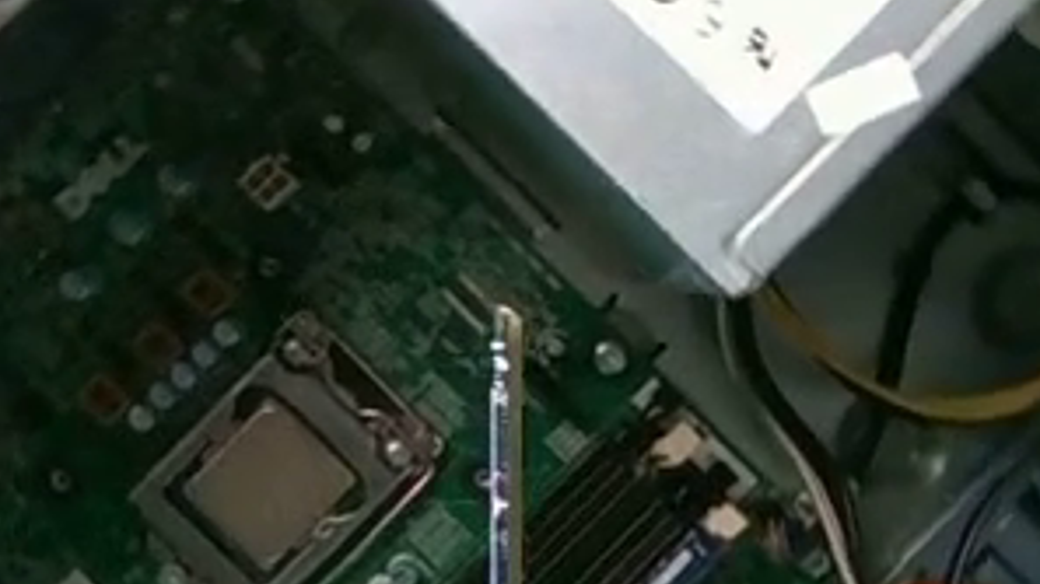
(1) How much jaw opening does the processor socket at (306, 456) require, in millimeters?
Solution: About 65 millimeters across.
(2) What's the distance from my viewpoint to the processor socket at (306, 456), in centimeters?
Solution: It's 34.1 centimeters away.
